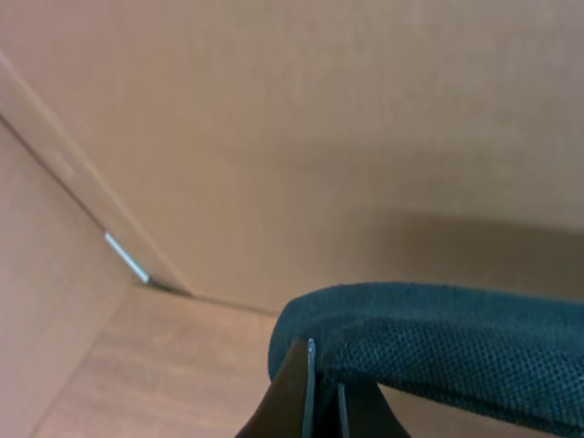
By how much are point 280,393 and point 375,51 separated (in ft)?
0.755

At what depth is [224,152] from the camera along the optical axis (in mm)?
365

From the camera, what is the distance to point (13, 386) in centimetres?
53.5

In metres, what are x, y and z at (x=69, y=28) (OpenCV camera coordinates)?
(-0.167, -0.144, 0.312)

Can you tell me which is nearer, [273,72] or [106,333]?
[273,72]

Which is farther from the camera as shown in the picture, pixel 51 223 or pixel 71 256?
pixel 71 256

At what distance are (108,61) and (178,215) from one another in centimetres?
19.7

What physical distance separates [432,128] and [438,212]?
0.295ft

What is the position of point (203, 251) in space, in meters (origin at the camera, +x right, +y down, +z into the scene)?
(-0.115, 0.043, 0.536)

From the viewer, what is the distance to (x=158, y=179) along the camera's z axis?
434 millimetres

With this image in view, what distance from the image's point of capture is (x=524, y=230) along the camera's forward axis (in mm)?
320

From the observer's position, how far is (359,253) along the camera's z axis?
1.379 ft

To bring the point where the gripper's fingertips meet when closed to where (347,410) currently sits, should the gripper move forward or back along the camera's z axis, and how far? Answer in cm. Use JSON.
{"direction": "back", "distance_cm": 3.4}

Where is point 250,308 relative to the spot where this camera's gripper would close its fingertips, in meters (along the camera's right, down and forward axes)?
(-0.073, 0.109, 0.547)

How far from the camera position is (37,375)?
56.2 cm

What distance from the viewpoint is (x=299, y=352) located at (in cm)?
8.5

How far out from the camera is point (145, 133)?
14.97 inches

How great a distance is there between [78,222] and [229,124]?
363 mm

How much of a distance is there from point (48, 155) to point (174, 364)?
13.02 inches

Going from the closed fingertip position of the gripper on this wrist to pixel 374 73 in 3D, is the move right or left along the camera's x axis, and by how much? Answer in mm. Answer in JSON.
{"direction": "right", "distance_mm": 47}

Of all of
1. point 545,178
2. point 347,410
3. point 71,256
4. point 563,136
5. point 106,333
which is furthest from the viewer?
point 106,333

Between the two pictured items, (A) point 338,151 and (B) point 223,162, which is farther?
(B) point 223,162

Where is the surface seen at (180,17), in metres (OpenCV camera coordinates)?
(-0.074, -0.136, 0.272)

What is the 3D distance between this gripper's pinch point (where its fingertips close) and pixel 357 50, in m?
0.211

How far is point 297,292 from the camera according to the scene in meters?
0.543

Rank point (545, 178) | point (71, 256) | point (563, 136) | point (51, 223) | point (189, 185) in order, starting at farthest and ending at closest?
point (71, 256) > point (51, 223) > point (189, 185) > point (545, 178) > point (563, 136)

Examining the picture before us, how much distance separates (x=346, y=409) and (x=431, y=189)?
0.284m
